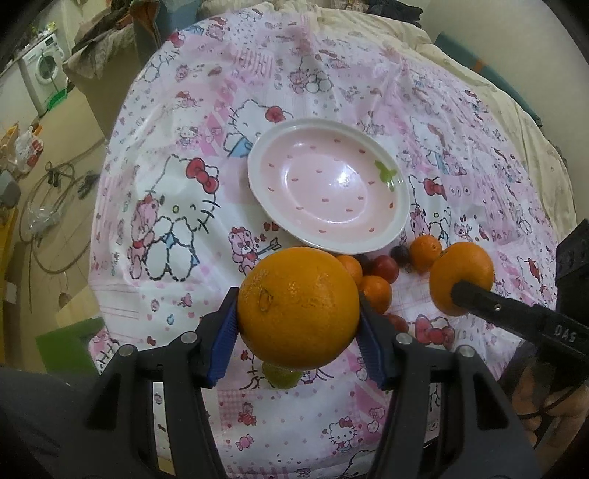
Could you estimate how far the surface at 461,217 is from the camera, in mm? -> approximately 305 millimeters
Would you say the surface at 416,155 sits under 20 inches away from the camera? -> yes
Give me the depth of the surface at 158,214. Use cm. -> approximately 19.0 centimeters
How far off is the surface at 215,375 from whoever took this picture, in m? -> approximately 0.065 meters
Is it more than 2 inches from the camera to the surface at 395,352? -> yes
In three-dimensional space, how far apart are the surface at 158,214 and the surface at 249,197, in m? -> approximately 0.096 meters
